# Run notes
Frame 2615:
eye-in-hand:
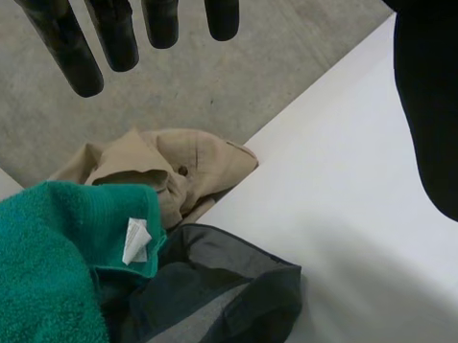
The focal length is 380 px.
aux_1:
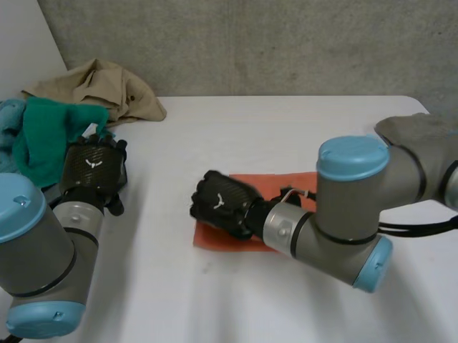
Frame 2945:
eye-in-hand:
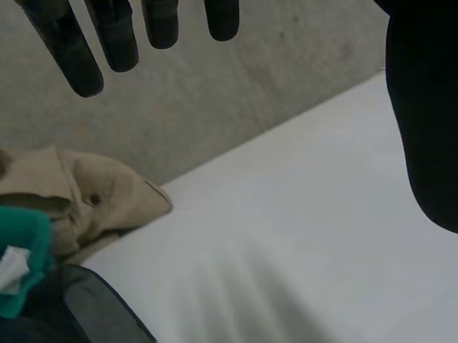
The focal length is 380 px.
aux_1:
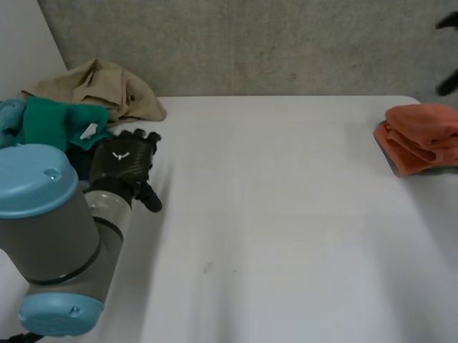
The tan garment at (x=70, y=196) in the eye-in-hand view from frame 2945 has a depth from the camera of 467mm.
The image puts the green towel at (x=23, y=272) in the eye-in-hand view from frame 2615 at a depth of 236mm.
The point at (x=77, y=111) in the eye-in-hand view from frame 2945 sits 661mm from the camera.
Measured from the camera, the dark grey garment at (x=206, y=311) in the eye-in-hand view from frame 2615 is 210mm away.
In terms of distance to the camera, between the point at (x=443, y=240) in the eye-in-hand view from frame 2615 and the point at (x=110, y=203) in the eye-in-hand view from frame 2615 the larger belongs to the point at (x=110, y=203) in the eye-in-hand view from frame 2615.
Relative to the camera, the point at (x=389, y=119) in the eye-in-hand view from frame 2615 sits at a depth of 387mm.
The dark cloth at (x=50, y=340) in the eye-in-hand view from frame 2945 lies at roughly 234mm from the camera.
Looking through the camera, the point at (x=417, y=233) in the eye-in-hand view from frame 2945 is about 283mm away.
